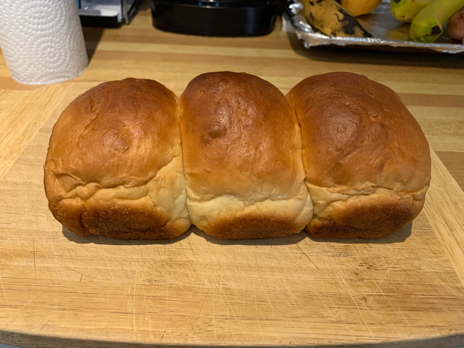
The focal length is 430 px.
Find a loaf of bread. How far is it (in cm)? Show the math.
Location: (236, 160)
Endpoints: (47, 160), (428, 157)
Size in pixels = sqrt((428 - 47)^2 + (160 - 157)^2) = 381 px
Actual size ≈ 23.5 cm
Distance from the camera = focal length * actual size / size in pixels = 430 * 23.5 / 381 = 26.5 cm
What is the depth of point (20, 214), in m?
0.290
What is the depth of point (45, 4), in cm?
36.6
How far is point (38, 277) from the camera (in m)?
0.258
